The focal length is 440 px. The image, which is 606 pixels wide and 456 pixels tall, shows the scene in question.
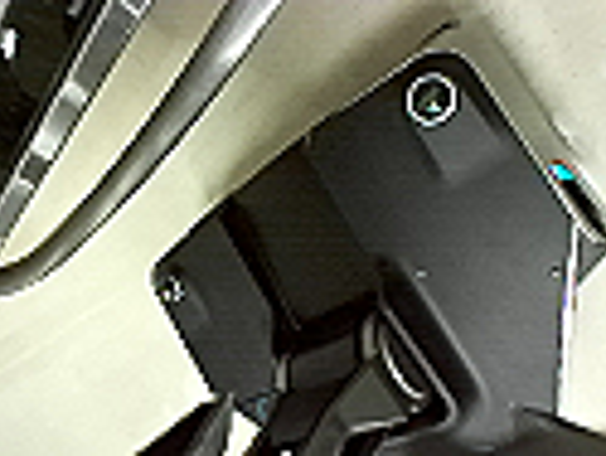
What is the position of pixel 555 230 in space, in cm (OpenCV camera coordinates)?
(26.8, 0.3, 46.5)

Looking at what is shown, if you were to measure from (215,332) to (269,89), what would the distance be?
0.48m

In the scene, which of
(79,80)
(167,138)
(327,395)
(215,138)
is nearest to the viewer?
(79,80)

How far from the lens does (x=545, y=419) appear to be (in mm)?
111

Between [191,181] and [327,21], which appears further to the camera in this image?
[191,181]

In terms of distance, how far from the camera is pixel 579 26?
24.96 inches

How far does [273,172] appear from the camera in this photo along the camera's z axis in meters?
0.67

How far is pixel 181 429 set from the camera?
12.7cm

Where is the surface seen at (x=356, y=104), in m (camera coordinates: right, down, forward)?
(0.065, -0.151, 0.533)

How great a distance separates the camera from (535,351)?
1.648 ft

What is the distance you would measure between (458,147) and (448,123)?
0.096 feet

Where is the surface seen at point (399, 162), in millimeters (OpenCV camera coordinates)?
(116, -79, 525)

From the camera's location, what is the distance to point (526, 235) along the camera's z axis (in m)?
0.48

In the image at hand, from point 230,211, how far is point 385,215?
281 mm

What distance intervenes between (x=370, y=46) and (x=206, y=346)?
606 millimetres

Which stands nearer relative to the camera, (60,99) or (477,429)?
(60,99)

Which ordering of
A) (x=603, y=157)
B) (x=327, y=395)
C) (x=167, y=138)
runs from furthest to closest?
1. (x=603, y=157)
2. (x=327, y=395)
3. (x=167, y=138)

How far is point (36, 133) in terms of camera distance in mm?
248

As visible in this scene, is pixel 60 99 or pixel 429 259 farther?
pixel 429 259

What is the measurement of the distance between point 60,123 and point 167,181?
2.788ft

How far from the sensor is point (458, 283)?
525mm

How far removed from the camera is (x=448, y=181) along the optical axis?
0.50 m

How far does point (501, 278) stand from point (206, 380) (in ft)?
1.82
